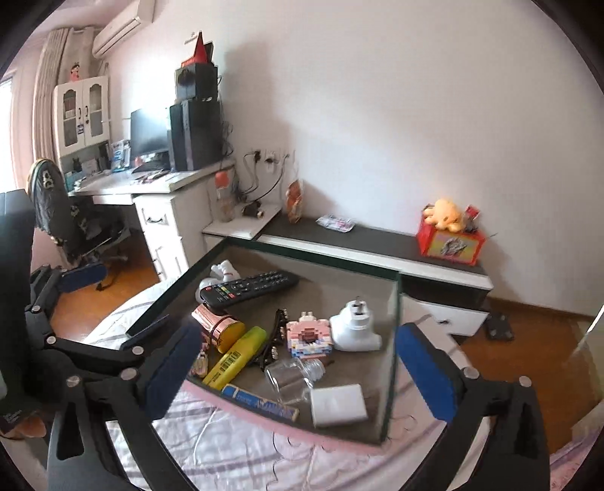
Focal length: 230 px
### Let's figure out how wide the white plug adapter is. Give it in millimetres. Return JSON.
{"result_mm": 49}

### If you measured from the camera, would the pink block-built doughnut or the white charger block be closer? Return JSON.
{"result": "white charger block"}

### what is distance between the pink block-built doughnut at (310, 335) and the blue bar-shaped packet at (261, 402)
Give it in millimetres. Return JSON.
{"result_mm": 95}

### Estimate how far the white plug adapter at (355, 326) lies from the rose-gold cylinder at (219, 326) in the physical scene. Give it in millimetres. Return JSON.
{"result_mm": 147}

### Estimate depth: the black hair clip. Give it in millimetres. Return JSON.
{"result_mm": 271}

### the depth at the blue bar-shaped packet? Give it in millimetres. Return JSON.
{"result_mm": 188}

